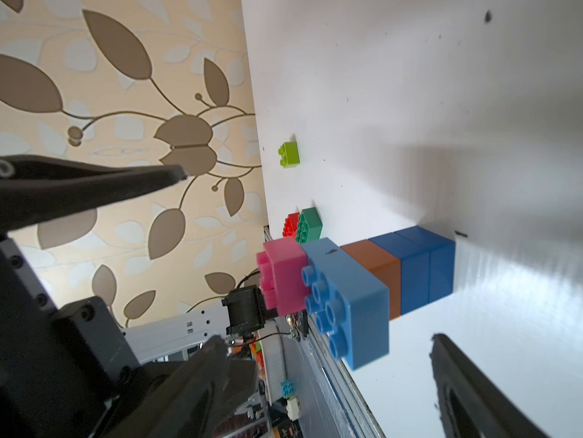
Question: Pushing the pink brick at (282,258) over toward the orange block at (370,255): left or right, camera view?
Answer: Right

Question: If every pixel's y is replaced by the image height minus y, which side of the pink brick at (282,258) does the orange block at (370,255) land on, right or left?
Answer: Right

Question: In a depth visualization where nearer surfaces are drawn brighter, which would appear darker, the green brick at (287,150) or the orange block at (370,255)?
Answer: The green brick

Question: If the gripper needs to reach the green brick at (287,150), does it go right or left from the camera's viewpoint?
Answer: Left

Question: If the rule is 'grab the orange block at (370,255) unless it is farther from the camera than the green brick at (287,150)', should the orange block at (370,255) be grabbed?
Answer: Yes

